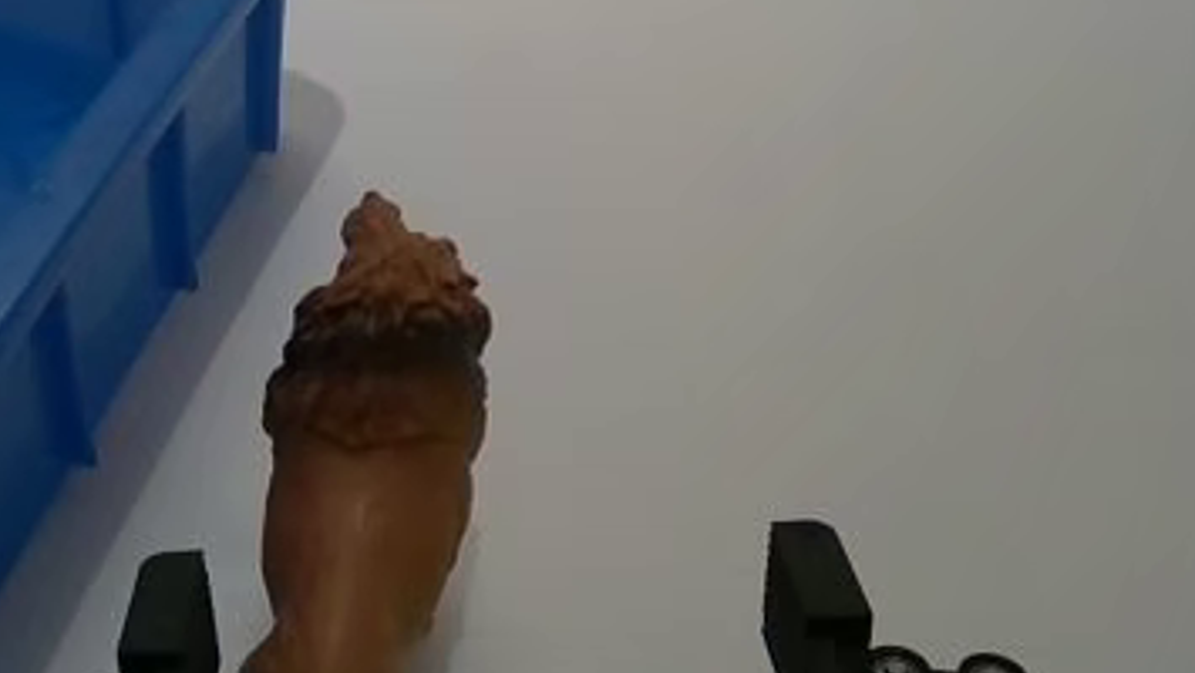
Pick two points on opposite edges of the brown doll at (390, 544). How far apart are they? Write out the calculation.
Physical size ≈ 2.9 cm
Edge pixels: (265, 534), (460, 551)
Size in the image = sqrt((460 - 265)^2 + (551 - 534)^2) = 196 px
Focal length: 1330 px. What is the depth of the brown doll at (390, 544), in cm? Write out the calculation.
Depth = focal length * physical size / size in the image = 1330 * 2.9 / 196 = 19.7 cm
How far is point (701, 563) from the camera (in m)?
0.255
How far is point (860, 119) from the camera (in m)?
0.351
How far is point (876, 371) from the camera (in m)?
0.293
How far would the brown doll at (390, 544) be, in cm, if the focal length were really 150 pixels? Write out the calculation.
Depth = focal length * physical size / size in the image = 150 * 2.9 / 196 = 2.2 cm
